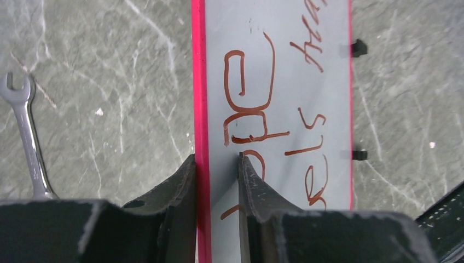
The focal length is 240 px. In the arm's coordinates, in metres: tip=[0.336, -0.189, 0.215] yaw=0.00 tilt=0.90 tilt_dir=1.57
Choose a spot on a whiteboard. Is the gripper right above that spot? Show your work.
Whiteboard: pixel (277, 43)
Going straight down, the gripper lands at: (221, 160)
Gap right in the picture ~ 0.043 m
Gap up in the picture ~ 0.092 m
Picture right, in the arm's axes = (cos(yaw), sin(yaw)) = (cos(0.00), sin(0.00)) = (1.000, 0.000)
Picture up, in the arm's axes = (-sin(yaw), cos(yaw)) = (0.000, 1.000)
Move = gap right * picture right + gap up * picture up = 0.043 * (1.000, 0.000) + 0.092 * (0.000, 1.000) = (0.043, 0.092) m
New position = tip + move = (0.336, -0.189) + (0.043, 0.092) = (0.379, -0.097) m
Length of the move = sqrt(0.043**2 + 0.092**2) = 0.102 m
Lined up (within 0.02 m)? 0.102 >= 0.02, so no
